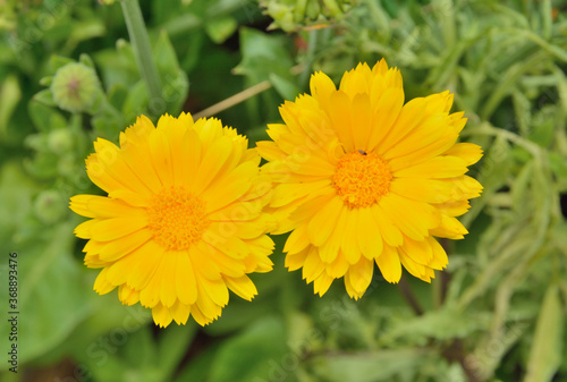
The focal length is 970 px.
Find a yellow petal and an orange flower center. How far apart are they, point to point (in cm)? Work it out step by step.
Yellow petal: pixel (436, 168), depth ≈ 24.0 cm
Orange flower center: pixel (177, 218), depth ≈ 24.4 cm
Difference in the image plane ≈ 6.6 cm
Depth difference = 24.4 - 24.0 = 0.4 cm
Total distance = sqrt(difference in the image plane^2 + depth difference^2) = sqrt(6.6^2 + 0.4^2) = 6.6 cm
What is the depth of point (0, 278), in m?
0.358
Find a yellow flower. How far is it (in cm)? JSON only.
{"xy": [367, 178], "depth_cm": 24.9}
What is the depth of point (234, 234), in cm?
24.0
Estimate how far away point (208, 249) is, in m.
0.246
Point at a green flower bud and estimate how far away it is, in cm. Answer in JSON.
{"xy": [75, 87], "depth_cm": 28.5}
